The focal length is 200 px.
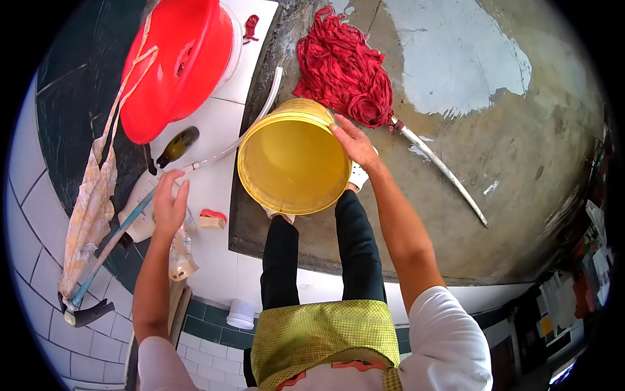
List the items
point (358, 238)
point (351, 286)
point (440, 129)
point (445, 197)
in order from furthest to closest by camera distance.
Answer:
point (445, 197), point (440, 129), point (358, 238), point (351, 286)

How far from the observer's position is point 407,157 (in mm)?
678

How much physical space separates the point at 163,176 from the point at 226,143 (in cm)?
31.9

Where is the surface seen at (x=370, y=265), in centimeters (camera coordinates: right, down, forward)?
(13.8, 15.3, 45.8)

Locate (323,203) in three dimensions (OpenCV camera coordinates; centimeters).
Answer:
(2.3, 0.2, 51.5)

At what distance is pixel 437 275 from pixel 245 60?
0.661 meters

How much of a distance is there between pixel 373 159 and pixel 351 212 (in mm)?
276

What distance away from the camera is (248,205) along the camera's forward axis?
0.855 meters

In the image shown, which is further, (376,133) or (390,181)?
(376,133)

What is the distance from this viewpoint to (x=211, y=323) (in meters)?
1.426

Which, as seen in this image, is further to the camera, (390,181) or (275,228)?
(275,228)

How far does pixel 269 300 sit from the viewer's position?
0.481 meters

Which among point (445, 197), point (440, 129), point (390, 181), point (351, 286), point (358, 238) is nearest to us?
point (390, 181)

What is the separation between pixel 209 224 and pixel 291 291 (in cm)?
50.8

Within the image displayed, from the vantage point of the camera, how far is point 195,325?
1360 mm

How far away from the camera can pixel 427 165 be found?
2.265ft

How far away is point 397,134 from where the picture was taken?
2.030ft

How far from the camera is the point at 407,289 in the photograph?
26.0 cm

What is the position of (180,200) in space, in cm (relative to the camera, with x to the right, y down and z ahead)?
(-24.0, -0.4, 30.2)

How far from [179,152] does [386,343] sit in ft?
2.457

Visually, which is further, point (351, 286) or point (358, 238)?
point (358, 238)

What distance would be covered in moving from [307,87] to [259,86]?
0.148m

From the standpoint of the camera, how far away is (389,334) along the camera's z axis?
0.355m
